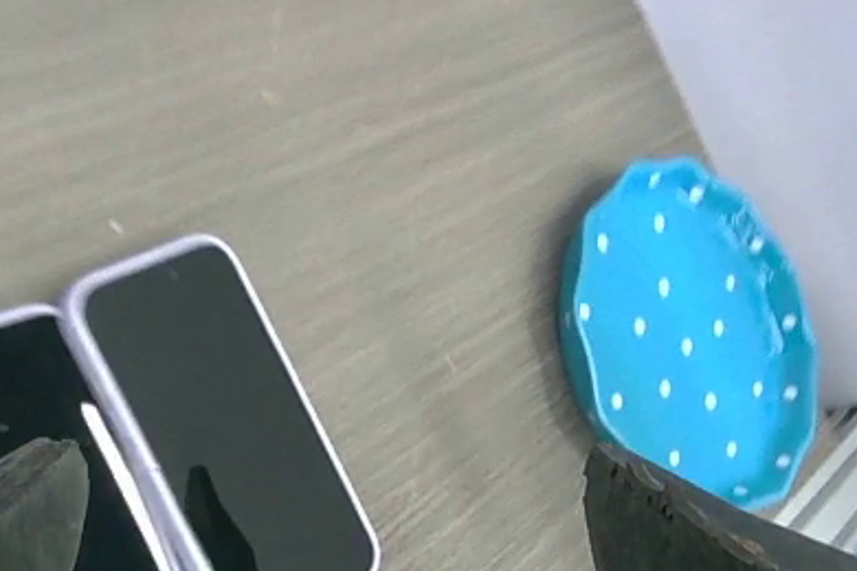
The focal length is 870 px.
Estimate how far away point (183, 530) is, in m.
0.303
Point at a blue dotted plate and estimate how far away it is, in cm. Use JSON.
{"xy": [686, 328], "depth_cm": 47.2}
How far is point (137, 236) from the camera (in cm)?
32.8
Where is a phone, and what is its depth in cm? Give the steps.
Location: (172, 339)
Opposite edges: (155, 482), (308, 404)
Span in pixels = sqrt((308 - 155)**2 + (482 - 404)**2) = 172 px
True span ~ 6.7 cm
Depth = focal length * true span / span in pixels = 870 * 6.7 / 172 = 33.9 cm
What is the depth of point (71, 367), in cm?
29.4
